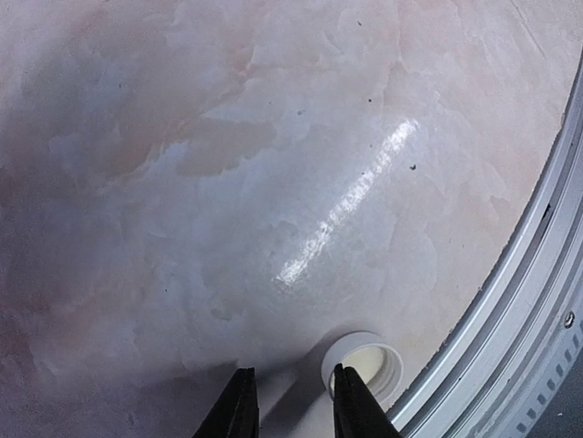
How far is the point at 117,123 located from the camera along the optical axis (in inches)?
3.21

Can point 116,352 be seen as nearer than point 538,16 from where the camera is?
Yes

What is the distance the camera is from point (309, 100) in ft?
0.311

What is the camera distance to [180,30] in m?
0.083

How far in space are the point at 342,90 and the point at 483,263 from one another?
88 millimetres

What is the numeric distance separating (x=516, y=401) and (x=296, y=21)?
8.22 inches

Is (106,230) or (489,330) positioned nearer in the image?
(106,230)

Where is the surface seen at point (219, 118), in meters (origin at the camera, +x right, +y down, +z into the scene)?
(-0.021, -0.029, 0.089)

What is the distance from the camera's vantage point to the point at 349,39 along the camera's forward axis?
96 mm

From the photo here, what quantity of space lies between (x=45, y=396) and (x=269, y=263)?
0.311ft

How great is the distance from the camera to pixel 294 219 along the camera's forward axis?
0.096 m

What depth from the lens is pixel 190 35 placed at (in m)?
0.084

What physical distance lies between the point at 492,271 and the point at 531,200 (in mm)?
41

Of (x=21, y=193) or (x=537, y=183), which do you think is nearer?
(x=21, y=193)

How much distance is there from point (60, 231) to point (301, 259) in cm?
7.4

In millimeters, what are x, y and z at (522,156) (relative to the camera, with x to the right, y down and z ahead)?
(104, -28, 120)

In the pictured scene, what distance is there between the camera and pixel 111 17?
3.05 inches

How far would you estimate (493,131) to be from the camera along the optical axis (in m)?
0.114

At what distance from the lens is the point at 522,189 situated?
0.121 m

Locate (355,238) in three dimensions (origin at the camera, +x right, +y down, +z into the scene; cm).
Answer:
(2.0, 0.6, 10.1)

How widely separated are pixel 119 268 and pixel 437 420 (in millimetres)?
142
